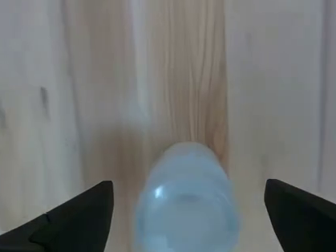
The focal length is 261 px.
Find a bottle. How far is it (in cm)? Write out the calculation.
Position in the image: (186, 209)
Opposite edges: (135, 208), (236, 208)
Span in the image = 236 - 135 = 101 px
True span ≈ 2.9 cm
Distance from the camera = focal length * true span / span in the image = 261 * 2.9 / 101 = 7.5 cm
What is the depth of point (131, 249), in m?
0.14
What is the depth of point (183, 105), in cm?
12.9
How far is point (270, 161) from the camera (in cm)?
12.9
